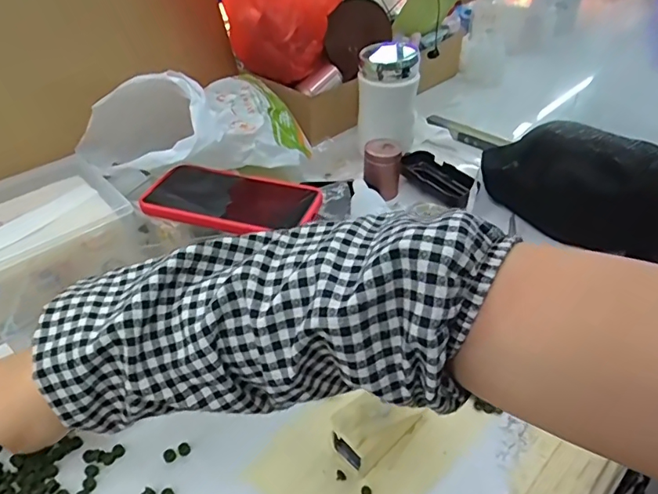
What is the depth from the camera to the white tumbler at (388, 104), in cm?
67.1
